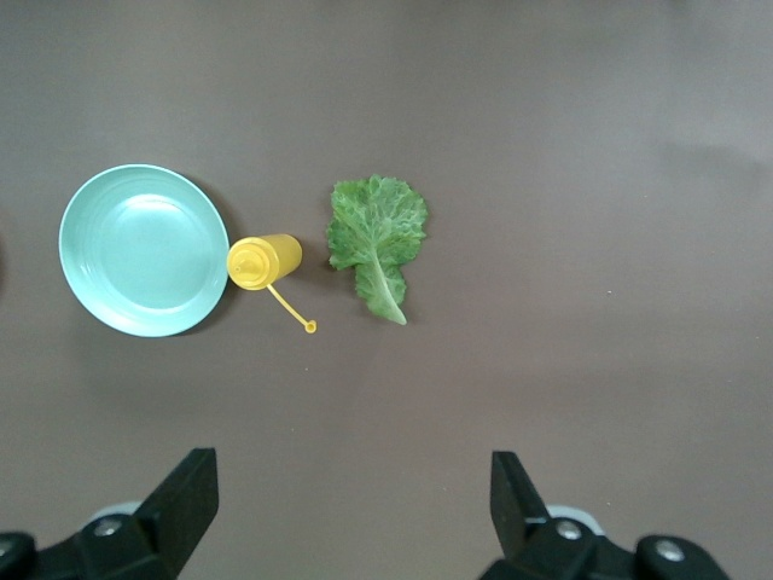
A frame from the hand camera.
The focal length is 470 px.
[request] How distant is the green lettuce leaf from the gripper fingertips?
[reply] 38.7 cm
